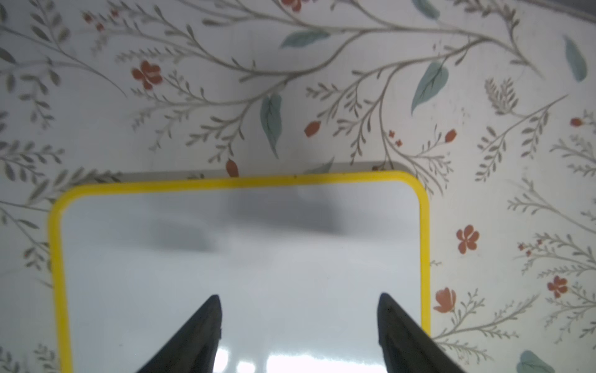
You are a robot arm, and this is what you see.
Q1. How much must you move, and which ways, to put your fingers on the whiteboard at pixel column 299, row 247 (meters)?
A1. right by 0.001 metres; up by 0.000 metres; forward by 0.035 metres

